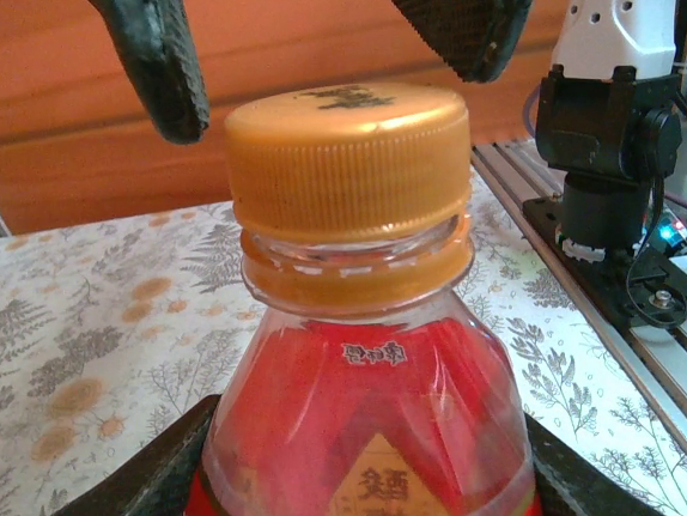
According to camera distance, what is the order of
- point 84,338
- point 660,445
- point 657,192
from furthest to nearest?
point 84,338
point 657,192
point 660,445

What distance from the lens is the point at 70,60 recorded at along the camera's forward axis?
0.609 m

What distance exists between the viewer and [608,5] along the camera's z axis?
28.9 cm

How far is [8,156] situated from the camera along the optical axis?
26.56 inches

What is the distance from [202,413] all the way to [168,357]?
1.075ft

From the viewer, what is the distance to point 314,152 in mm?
45

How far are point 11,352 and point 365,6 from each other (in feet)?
1.771

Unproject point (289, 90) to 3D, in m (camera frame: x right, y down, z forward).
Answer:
(-0.073, -0.225, 0.628)

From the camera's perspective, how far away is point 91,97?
63.3 cm

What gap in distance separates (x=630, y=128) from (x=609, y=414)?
0.182 metres

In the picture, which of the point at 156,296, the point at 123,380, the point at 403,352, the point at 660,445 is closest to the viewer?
the point at 403,352

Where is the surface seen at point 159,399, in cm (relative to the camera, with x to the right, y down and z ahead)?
(-13.3, 10.2, 33.7)

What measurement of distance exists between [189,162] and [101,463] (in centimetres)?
47.5

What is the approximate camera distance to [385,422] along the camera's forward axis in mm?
59

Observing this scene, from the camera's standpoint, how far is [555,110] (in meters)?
0.336

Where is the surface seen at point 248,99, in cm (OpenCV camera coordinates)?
(-12.9, -21.4, 63.5)

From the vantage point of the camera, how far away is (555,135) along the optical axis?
34.2 centimetres

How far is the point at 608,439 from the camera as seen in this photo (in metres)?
0.253

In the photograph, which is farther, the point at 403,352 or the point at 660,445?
the point at 660,445

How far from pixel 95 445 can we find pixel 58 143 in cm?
51.8

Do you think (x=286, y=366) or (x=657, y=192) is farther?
(x=657, y=192)

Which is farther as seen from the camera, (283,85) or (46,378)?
(283,85)

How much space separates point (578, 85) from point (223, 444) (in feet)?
1.120
